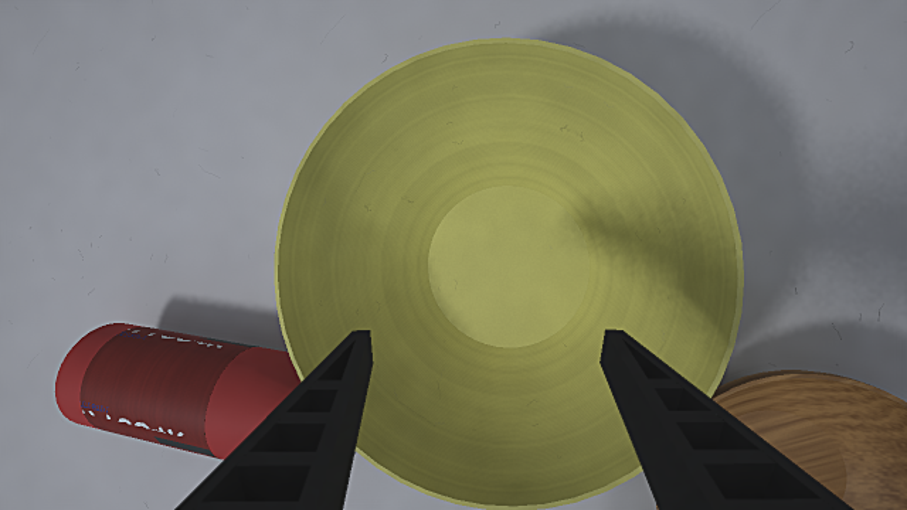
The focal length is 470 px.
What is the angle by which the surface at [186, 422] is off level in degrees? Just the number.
5
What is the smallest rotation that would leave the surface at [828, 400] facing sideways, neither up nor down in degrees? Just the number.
48
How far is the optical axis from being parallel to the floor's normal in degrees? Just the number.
14
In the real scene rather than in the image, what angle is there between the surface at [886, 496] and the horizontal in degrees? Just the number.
40
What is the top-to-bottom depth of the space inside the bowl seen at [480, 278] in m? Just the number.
0.06
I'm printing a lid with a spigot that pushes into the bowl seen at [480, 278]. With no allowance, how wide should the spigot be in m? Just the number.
0.15
